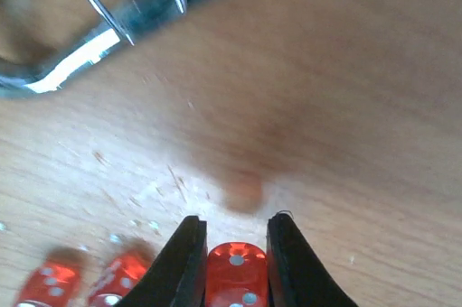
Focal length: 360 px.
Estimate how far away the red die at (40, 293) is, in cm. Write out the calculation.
True span ~ 1.6 cm
Opposite edges: (25, 286), (70, 306)
Span in pixels = sqrt((70 - 25)**2 + (306 - 286)**2) = 49 px
Depth = focal length * true span / span in pixels = 360 * 1.6 / 49 = 11.8 cm
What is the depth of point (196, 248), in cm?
7.1
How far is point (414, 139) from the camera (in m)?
0.107
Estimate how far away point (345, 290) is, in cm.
12.4
